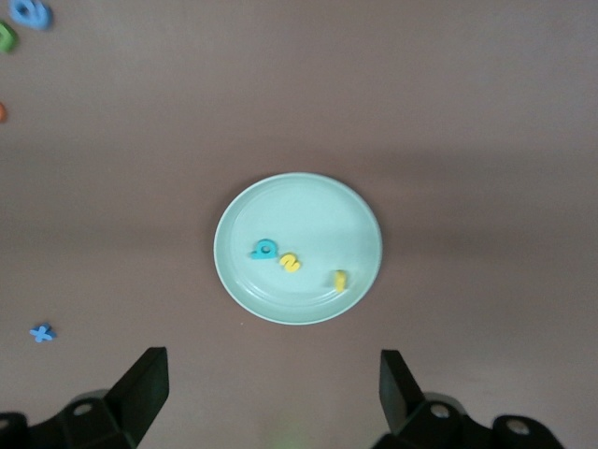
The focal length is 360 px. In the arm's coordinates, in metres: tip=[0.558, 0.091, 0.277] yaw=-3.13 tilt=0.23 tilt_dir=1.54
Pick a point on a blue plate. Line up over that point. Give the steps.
Blue plate: pixel (306, 215)
Spot straight below the gripper: (291, 196)
Error right in the picture ≈ 0.017 m
Error up in the picture ≈ -0.024 m
Picture right, in the arm's axes = (cos(yaw), sin(yaw)) = (cos(-3.13), sin(-3.13)) = (-1.000, -0.012)
Picture up, in the arm's axes = (-sin(yaw), cos(yaw)) = (0.012, -1.000)
Move = error right × picture right + error up × picture up = 0.017 × (-1.000, -0.012) + (-0.024) × (0.012, -1.000) = (-0.017, 0.024) m
Target = tip + move = (0.558, 0.091) + (-0.017, 0.024) = (0.541, 0.115) m
Distance to move = √((-0.017)² + 0.024²) = 0.029 m
Lined up before moving (within 0.02 m)? 0.029 ≥ 0.02, so no
